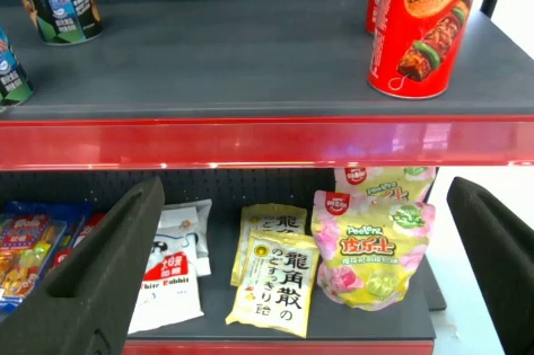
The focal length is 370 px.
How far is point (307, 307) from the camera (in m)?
0.641
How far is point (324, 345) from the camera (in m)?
0.622
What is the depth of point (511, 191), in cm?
152.9
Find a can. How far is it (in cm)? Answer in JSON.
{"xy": [420, 24], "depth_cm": 25.6}
